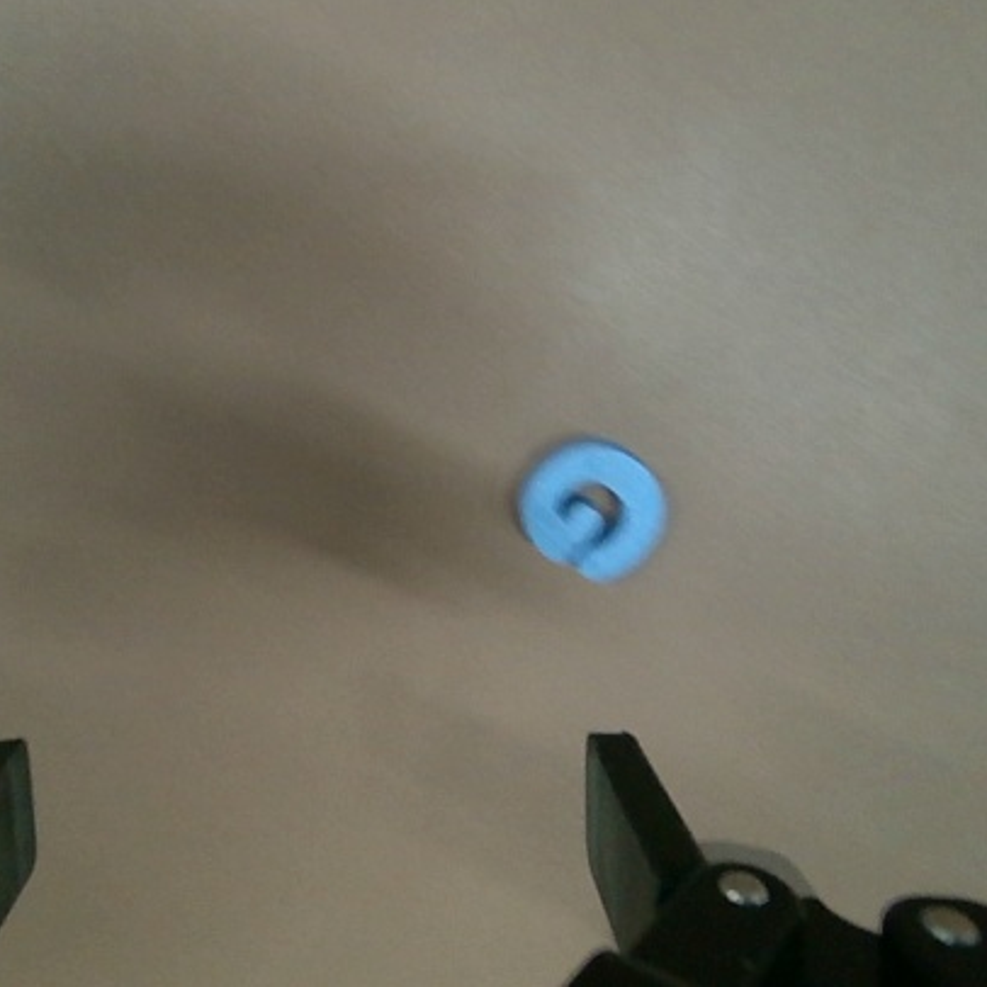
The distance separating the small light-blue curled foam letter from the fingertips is 3.6 inches.
